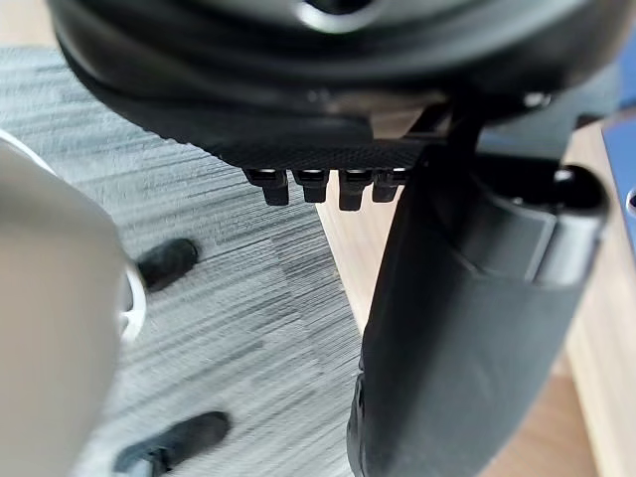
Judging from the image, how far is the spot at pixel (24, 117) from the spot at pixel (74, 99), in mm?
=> approx. 78 millimetres
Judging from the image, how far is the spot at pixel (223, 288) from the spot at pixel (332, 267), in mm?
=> approx. 234 millimetres
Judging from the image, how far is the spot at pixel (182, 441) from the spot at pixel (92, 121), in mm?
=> approx. 574 millimetres
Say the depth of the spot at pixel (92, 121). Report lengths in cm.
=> approx. 50.3 centimetres
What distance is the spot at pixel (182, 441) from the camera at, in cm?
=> approx. 52.4 centimetres
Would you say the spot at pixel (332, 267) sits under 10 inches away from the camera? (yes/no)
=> no
